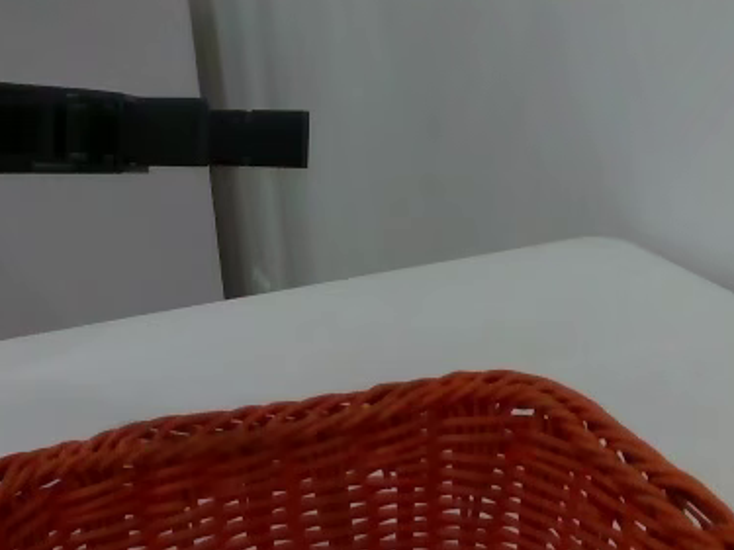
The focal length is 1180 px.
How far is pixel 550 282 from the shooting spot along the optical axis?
76.8 centimetres

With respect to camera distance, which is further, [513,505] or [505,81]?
[505,81]

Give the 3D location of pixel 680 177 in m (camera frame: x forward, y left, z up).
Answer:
(0.758, -0.196, 0.062)

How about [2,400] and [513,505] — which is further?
[2,400]

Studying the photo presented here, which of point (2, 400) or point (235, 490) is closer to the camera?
point (235, 490)

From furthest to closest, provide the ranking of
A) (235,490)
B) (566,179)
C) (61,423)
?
1. (566,179)
2. (61,423)
3. (235,490)

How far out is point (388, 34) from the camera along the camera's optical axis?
111.1 cm

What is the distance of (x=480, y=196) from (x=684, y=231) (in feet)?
0.880

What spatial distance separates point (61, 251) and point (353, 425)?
116.8cm

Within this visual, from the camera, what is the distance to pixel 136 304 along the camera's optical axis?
5.160 ft

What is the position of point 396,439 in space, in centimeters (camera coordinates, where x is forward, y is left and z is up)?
(41.5, -1.0, -5.7)

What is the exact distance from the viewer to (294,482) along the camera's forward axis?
0.407 meters

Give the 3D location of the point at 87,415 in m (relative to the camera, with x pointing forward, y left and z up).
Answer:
(0.645, 0.154, -0.077)

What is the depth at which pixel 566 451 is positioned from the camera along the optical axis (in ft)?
1.330

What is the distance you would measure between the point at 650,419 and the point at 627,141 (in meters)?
0.265

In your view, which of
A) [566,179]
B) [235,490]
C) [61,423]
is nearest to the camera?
[235,490]

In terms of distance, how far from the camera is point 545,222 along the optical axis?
92.3 cm

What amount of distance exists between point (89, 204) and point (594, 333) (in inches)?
37.50

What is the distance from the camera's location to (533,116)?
0.905m

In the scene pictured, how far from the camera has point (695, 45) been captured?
0.714 metres

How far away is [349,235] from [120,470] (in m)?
0.937

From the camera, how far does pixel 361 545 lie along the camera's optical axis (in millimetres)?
419

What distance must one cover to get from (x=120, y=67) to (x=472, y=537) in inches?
43.90
